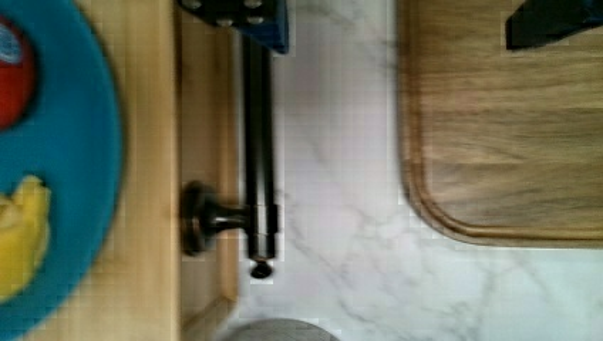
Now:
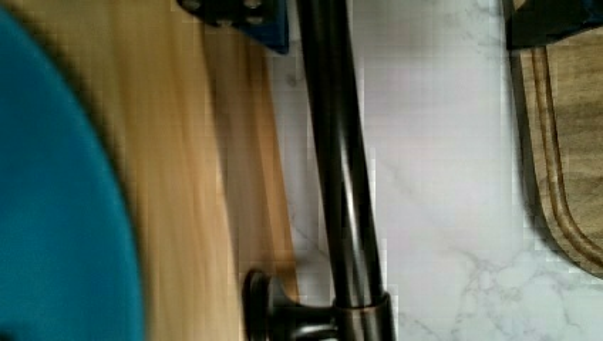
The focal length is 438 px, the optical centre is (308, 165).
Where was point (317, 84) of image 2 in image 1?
[248, 67]
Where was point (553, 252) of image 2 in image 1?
[418, 215]
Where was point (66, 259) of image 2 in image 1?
[79, 136]
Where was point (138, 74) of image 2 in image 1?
[136, 41]
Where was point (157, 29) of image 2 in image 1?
[150, 18]
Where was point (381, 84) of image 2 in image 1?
[311, 85]
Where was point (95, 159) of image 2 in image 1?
[104, 78]
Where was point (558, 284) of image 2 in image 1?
[419, 240]
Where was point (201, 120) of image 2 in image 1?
[167, 70]
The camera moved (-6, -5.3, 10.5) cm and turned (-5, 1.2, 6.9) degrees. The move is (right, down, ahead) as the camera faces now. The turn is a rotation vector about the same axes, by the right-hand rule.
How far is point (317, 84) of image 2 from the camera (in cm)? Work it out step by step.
Same point in image 1: (248, 67)
Lens distortion: small
Without the rotation = (248, 67) rotated by (5, -1.2, -6.9) degrees = (223, 34)
Disparity in x = 223 − 317 = -94 px
Pixels from centre = 223 − 308 = -85 px
Depth = (focal length × move right − pixels from centre × move ahead) ÷ disparity = (438 × (-6) − (-85) × 10.5) ÷ (-94) = (-2628 − (-892.5)) ÷ (-94) = -1735.5 ÷ (-94) = 18.5 cm
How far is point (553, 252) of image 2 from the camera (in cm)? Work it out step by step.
Same point in image 1: (418, 215)
Lens distortion: small
Without the rotation = (418, 215) rotated by (5, -1.2, -6.9) degrees = (411, 164)
Disparity in x = 411 − 553 = -142 px
Pixels from centre = 411 − 308 = 103 px
Depth = (focal length × move right − pixels from centre × move ahead) ÷ disparity = (438 × (-6) − 103 × 10.5) ÷ (-142) = (-2628 − 1081.5) ÷ (-142) = -3709.5 ÷ (-142) = 26.1 cm
